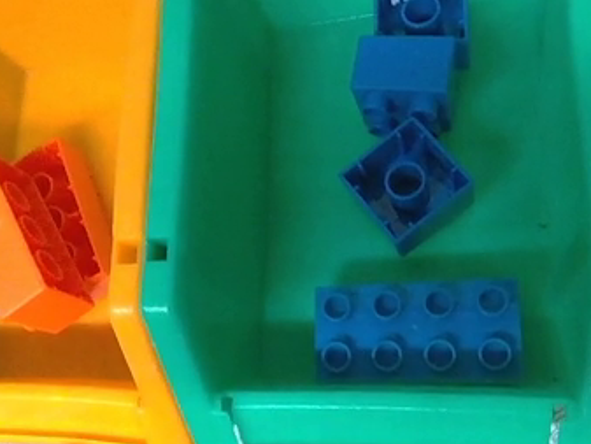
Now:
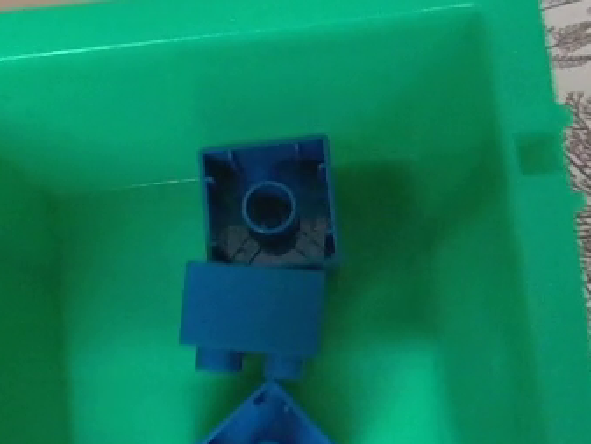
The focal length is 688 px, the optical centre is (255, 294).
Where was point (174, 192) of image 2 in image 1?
[353, 26]
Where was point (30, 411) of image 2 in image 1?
[248, 139]
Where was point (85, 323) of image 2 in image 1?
[286, 111]
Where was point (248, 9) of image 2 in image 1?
out of view
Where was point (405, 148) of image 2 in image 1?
out of view
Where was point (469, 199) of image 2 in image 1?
out of view
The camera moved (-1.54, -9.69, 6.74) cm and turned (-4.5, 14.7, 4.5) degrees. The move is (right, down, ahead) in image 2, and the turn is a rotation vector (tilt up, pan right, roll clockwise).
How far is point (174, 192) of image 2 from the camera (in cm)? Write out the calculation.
In image 1: (353, 26)
Lens distortion: small
With the camera's turn undone = (353, 26) rotated by (4.5, -14.7, -4.5) degrees = (152, -39)
Shift in y = -39 - 192 = -231 px
Pixels from centre = -39 - 294 = -333 px
Depth = (focal length × move down - pixels from centre × move ahead) / shift = (688 × (-9.69) - (-333) × 6.74) / (-231) = (-6666.72 - (-2244.42)) / (-231) = -4422.3 / (-231) = 19.1 cm
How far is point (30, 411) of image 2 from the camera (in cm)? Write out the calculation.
In image 1: (248, 139)
Lens distortion: small
With the camera's turn undone = (248, 139) rotated by (4.5, -14.7, -4.5) degrees = (50, 82)
Shift in y = 82 - 411 = -329 px
Pixels from centre = 82 - 294 = -212 px
Depth = (focal length × move down - pixels from centre × move ahead) / shift = (688 × (-9.69) - (-212) × 6.74) / (-329) = (-6666.72 - (-1428.88)) / (-329) = -5237.84 / (-329) = 15.9 cm
